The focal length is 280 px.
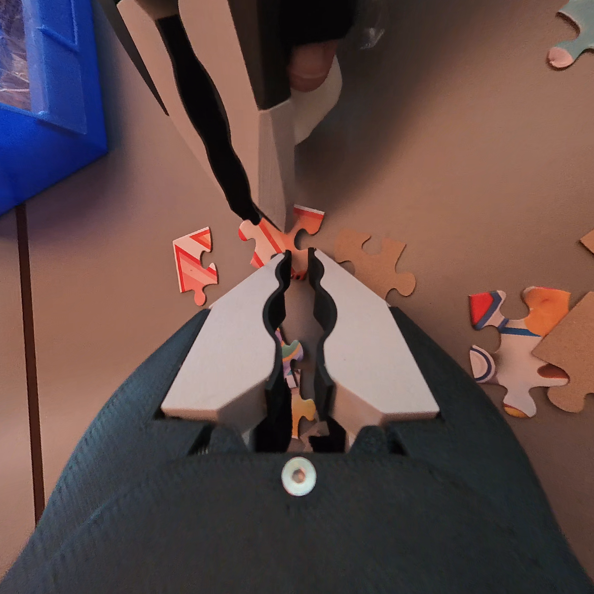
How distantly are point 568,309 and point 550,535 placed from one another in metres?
0.096

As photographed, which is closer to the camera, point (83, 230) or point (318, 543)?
point (318, 543)

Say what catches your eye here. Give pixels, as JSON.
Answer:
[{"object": "blue bin", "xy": [23, 96]}]

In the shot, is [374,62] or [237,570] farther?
[374,62]

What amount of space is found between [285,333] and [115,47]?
10.61 inches

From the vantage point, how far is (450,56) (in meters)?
0.120

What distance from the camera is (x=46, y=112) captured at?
169mm

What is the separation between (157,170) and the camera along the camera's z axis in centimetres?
20.1

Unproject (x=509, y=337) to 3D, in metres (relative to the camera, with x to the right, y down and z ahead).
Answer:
(0.089, 0.016, 0.116)

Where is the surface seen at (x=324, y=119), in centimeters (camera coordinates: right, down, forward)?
(1.5, -9.8, 14.7)

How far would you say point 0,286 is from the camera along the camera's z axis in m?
0.305

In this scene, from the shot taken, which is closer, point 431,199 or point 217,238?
point 431,199

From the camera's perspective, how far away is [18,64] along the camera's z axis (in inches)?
7.61

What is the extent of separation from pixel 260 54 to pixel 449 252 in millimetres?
106

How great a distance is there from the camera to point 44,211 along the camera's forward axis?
26.5cm

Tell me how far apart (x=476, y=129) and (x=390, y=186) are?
0.135ft

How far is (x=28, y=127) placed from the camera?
17.7cm

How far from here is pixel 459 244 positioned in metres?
0.122
